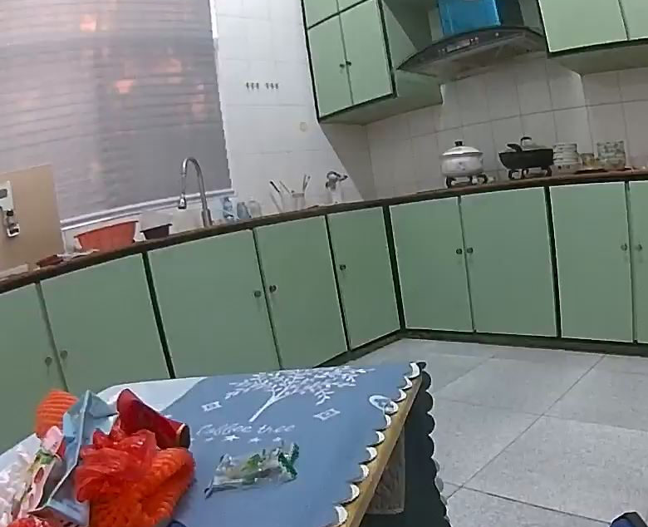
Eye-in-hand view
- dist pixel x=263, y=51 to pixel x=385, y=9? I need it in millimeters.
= 761
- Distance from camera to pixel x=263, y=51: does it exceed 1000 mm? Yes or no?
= Yes
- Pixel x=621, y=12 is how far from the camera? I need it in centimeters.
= 173.7
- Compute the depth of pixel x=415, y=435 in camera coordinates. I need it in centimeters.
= 69.3
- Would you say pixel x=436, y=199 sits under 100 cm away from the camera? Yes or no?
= No
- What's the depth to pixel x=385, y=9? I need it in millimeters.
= 2725
